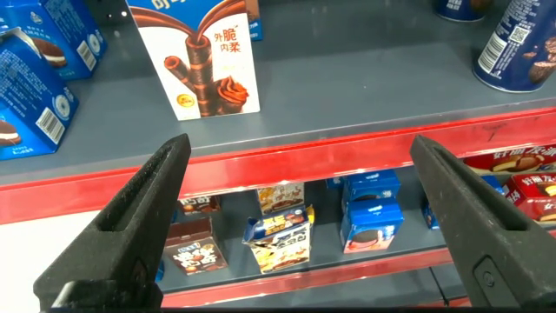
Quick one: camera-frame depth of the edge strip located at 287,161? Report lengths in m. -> 0.25 m
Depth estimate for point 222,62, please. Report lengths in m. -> 0.23 m
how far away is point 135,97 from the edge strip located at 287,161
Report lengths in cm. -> 18 cm
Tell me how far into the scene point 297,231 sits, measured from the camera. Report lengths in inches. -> 18 in
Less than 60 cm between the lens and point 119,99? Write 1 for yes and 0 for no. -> 1
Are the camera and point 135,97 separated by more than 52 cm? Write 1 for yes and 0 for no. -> 0
